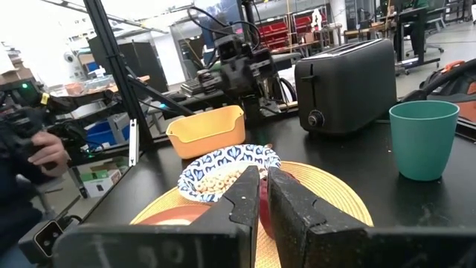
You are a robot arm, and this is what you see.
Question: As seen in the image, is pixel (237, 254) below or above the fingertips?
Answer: Below

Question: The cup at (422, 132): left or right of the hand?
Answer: Right

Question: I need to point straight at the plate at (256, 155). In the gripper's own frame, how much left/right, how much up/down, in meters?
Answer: 0.019 meters right, 0.150 meters down

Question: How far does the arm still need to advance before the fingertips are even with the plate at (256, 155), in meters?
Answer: About 0.339 meters

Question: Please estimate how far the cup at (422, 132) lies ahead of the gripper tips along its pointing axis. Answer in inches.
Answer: About 7.8 inches

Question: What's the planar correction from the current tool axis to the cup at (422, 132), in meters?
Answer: 0.225 meters right, 0.051 meters down

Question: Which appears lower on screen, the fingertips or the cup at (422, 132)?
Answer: The fingertips

